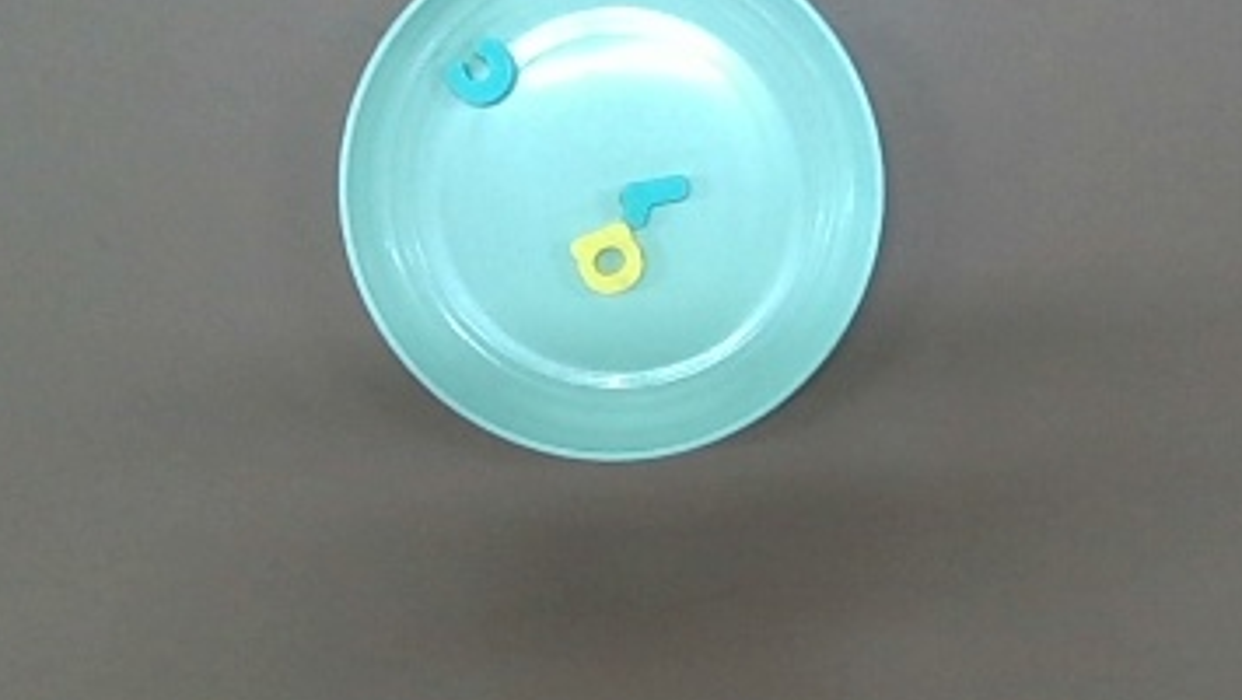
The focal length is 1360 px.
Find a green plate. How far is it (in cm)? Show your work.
Position in the image: (750, 320)
Edge pixels: (341, 189), (883, 189)
Apparent size = 883 − 341 = 542 px
Physical size ≈ 19.8 cm
Depth = focal length × physical size ÷ apparent size = 1360 × 19.8 ÷ 542 = 49.7 cm
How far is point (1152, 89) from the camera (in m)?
0.510
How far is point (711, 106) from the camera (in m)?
0.508
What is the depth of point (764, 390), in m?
0.506
